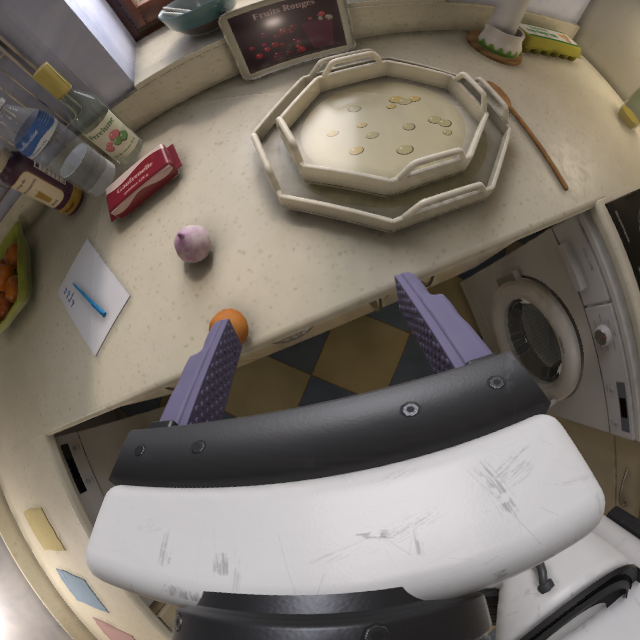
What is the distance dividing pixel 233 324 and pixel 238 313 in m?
0.024

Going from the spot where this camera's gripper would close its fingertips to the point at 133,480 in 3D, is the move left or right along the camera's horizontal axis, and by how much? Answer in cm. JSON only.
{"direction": "left", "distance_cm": 4.4}

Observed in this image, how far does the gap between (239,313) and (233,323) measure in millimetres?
24

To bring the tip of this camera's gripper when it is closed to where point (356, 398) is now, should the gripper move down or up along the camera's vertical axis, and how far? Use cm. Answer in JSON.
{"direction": "down", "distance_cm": 2.2}

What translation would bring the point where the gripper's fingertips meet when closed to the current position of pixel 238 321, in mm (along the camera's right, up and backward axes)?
(-106, -6, -229)

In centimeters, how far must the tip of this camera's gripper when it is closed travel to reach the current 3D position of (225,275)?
32.0

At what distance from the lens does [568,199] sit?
1.269 ft

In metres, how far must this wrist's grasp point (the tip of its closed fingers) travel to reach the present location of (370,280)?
0.273

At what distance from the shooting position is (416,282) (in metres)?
0.130

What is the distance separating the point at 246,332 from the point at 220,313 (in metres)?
0.044

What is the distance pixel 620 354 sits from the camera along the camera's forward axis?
417mm

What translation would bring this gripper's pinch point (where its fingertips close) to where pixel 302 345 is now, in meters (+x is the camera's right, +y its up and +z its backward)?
(-0.075, -0.118, -1.148)

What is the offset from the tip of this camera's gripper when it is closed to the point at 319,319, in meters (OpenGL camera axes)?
(0.003, -0.003, -0.264)

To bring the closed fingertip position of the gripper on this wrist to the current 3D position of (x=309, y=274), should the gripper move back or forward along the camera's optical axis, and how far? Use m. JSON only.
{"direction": "forward", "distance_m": 0.266}

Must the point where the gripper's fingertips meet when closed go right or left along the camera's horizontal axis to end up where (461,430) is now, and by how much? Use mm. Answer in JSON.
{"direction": "right", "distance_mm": 31}

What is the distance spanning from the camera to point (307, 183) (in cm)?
42.6

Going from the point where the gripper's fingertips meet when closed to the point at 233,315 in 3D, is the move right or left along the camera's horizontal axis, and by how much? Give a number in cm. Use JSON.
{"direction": "left", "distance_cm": 11.3}

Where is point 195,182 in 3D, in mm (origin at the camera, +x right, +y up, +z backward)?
(-225, 249, -455)

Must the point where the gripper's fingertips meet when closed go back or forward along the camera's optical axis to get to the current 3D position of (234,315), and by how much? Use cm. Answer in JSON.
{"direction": "forward", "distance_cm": 23.0}

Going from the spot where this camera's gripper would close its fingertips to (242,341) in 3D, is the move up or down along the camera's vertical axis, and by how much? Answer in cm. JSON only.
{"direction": "down", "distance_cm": 3.3}
